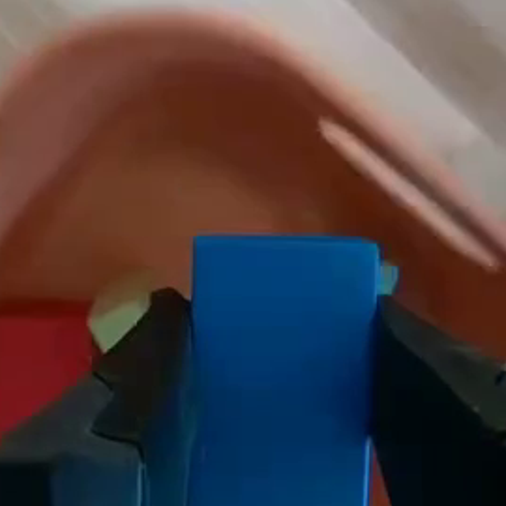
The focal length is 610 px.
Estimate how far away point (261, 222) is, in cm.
18.3
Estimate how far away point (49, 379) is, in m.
0.18
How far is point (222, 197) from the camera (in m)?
0.18
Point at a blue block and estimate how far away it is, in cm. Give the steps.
Pixel: (283, 289)
Edge pixels: (196, 392), (370, 396)
Span in pixels = √((370 − 196)² + (396 − 392)²) = 174 px
Actual span ≈ 2.6 cm
Depth = focal length × actual span / span in pixels = 610 × 2.6 / 174 = 9.1 cm
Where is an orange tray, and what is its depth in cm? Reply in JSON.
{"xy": [163, 135], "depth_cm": 17.6}
